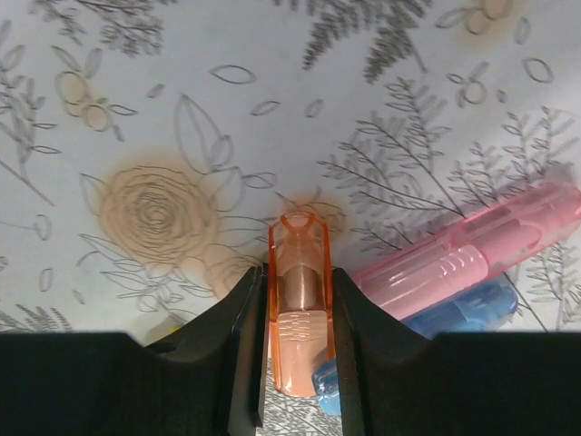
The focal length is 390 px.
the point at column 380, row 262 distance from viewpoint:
5.6 inches
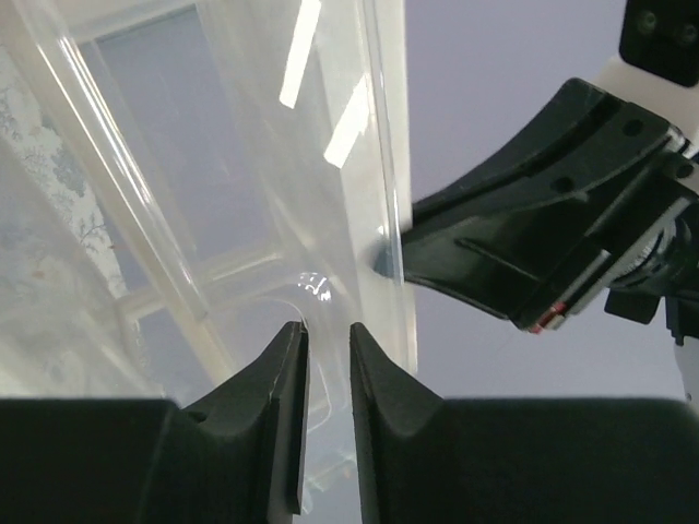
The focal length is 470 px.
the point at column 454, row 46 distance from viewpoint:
23.5 inches
